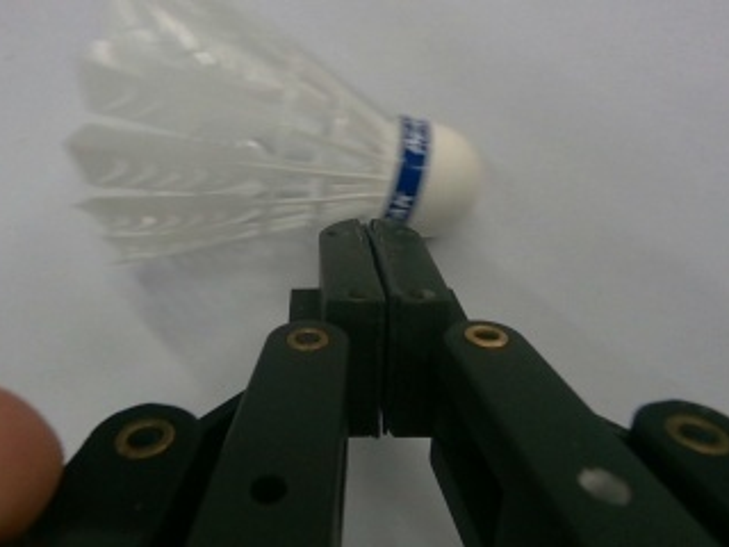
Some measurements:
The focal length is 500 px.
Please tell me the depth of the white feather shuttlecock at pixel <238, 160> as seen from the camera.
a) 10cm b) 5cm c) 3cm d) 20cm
a)
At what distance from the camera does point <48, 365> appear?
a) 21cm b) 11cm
b)
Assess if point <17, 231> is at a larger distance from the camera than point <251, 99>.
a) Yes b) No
a)
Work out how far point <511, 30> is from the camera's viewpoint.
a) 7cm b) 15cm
b)
